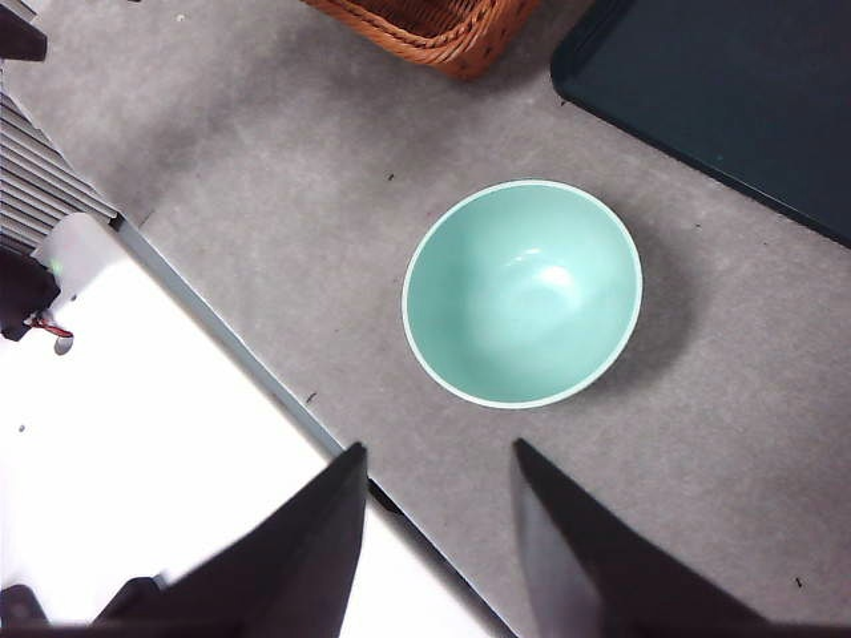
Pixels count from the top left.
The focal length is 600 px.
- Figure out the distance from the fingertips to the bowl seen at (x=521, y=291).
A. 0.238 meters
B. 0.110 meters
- A. 0.238 meters
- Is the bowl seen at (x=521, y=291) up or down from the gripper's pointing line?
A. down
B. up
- A. down
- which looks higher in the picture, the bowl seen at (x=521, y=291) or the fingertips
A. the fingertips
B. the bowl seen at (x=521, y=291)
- B. the bowl seen at (x=521, y=291)
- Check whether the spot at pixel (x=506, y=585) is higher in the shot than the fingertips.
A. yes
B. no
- B. no
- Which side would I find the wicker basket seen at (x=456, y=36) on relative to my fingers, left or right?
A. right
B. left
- A. right
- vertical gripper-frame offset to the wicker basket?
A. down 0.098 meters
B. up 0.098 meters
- B. up 0.098 meters
